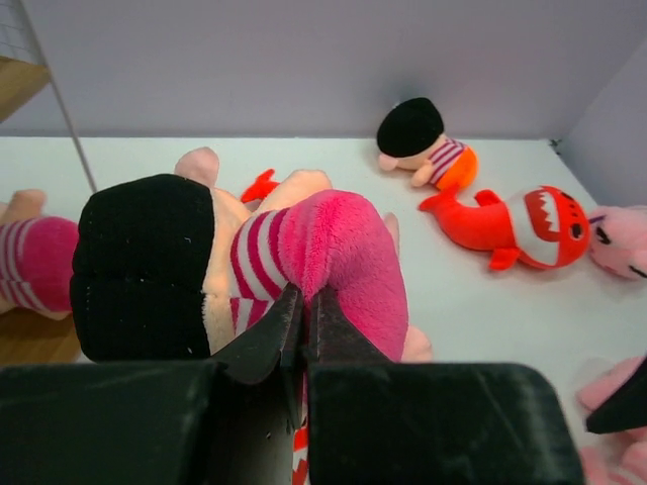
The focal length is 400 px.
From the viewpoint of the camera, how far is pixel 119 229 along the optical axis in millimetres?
173

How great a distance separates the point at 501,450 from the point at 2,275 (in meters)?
0.407

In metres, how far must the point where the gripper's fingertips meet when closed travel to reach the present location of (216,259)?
0.049

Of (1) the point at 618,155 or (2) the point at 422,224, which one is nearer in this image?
(2) the point at 422,224

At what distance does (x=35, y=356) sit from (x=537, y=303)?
23.01 inches

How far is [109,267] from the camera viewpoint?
0.173 metres

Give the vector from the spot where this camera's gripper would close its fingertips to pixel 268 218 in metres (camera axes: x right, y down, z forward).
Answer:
(-0.018, -0.028, 0.013)

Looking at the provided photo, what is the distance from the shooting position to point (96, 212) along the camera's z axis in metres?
0.173

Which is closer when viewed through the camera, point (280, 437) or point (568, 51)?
point (280, 437)

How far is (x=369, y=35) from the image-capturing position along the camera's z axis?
550 millimetres

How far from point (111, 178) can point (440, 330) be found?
47.5 cm

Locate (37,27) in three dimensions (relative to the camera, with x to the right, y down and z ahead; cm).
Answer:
(-33.4, -25.5, 45.4)

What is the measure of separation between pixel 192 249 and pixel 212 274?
0.049ft

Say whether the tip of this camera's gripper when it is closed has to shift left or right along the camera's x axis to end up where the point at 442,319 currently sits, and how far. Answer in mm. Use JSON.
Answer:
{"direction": "right", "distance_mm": 150}

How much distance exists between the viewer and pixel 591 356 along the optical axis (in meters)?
0.497

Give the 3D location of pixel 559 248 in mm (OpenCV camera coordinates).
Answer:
(303, 0, 510)

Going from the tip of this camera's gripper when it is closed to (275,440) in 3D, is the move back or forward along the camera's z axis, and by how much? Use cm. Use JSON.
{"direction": "back", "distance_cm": 7.9}

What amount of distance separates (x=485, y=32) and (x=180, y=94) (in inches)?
18.00

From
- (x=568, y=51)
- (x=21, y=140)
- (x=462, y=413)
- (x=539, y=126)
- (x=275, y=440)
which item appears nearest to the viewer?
(x=462, y=413)

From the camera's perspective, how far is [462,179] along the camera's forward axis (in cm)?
60.3

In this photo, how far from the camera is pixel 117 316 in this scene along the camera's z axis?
6.82 inches

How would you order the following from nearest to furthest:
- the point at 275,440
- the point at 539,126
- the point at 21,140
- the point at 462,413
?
the point at 462,413 → the point at 275,440 → the point at 21,140 → the point at 539,126

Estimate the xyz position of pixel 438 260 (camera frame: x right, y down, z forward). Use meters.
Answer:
(0.155, 0.017, 0.549)

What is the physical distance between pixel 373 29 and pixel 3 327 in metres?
0.561

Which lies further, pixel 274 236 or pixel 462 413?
pixel 274 236

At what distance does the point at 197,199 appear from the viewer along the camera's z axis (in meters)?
0.186

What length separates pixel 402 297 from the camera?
0.152 meters
